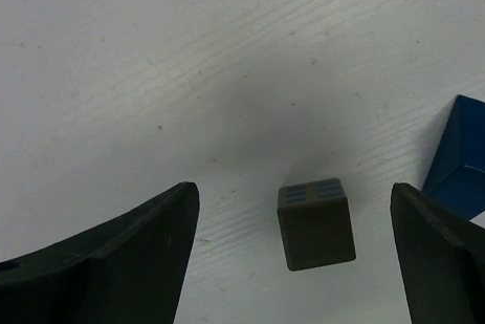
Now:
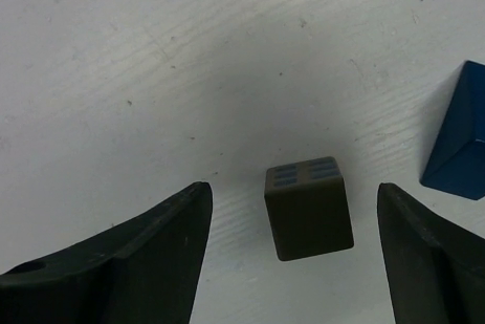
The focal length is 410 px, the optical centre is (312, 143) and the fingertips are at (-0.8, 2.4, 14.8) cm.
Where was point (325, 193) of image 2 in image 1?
[330, 210]
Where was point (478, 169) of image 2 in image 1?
[466, 192]
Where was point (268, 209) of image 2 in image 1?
[280, 224]
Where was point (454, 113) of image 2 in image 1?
[446, 141]
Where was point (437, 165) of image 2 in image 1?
[431, 187]
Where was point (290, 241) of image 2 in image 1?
[299, 253]
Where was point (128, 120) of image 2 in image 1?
[158, 143]
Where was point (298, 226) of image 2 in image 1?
[306, 240]
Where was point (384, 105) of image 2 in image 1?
[385, 133]
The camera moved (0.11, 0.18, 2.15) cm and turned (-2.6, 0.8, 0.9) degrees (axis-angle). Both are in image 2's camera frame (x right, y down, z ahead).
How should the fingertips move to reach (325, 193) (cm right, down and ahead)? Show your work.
Match in image 1: (330, 210)
Lens distortion: small
With the camera's turn undone = (330, 210) rotated by (2.6, -0.8, -0.9) degrees = (325, 191)
Shift in y = 191 − 193 = -2 px, too small to triangulate
Depth ≈ 14.7 cm
Right of the camera = (x − centre x) × depth ÷ focal length = (325 − 312) × 14.7 ÷ 410 = 0.5 cm
Down from the camera = (y − centre y) × depth ÷ focal length = (193 − 143) × 14.7 ÷ 410 = 1.8 cm
From the fingertips = (right, down, depth) − fingertips = (0.5, 1.8, 14.7) − (-0.8, 2.4, 14.8) = (1.3, -0.6, -0.1) cm
Between the fingers? yes
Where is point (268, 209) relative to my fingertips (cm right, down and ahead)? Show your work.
Match in image 1: (280, 224)
Lens distortion: small
With the camera's turn undone = (280, 224) rotated by (2.6, -0.8, -0.9) degrees = (276, 205)
Shift in x = 276 − 268 = 8 px, too small to triangulate
Depth ≈ 14.9 cm
Right of the camera = (x − centre x) × depth ÷ focal length = (268 − 312) × 14.9 ÷ 410 = -1.6 cm
Down from the camera = (y − centre y) × depth ÷ focal length = (209 − 143) × 14.9 ÷ 410 = 2.4 cm
From the fingertips = (right, down, depth) − fingertips = (-1.6, 2.4, 14.9) − (-0.8, 2.4, 14.8) = (-0.8, 0.0, 0.1) cm
Between the fingers? yes
